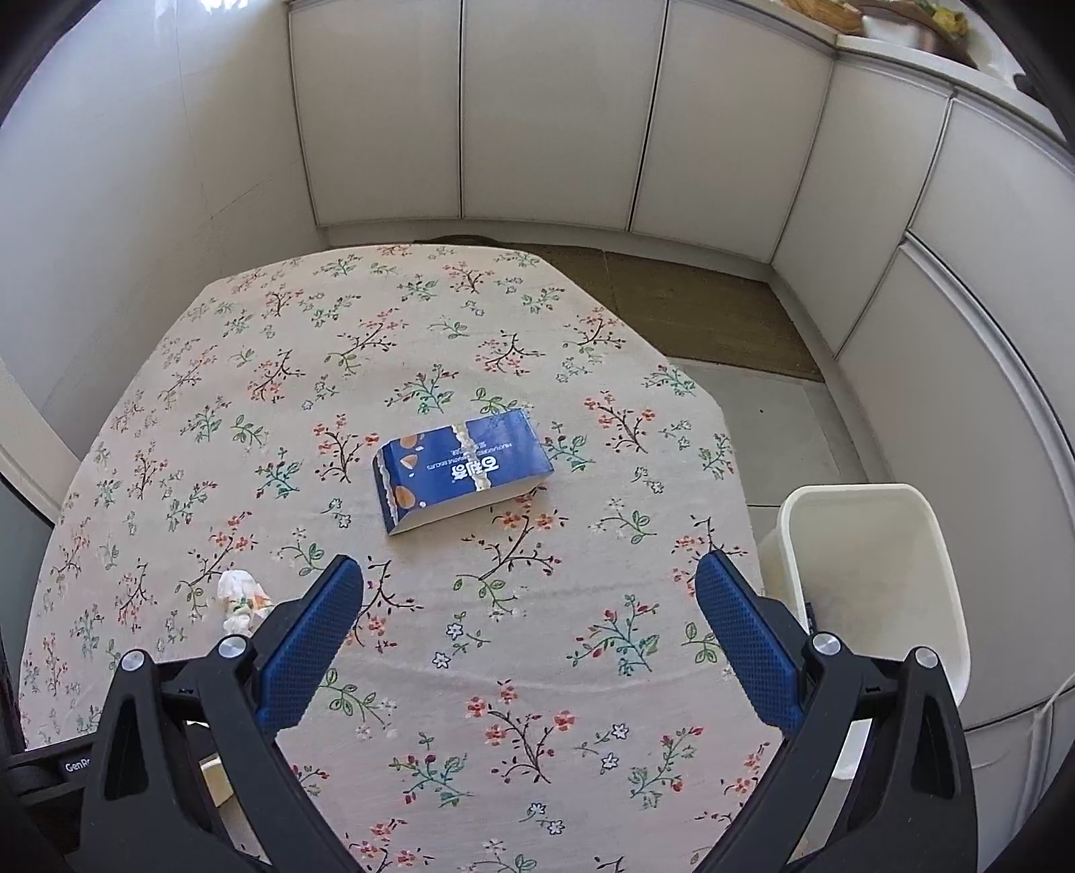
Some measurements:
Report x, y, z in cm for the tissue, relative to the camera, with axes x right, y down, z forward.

(-15.9, 8.3, 17.9)

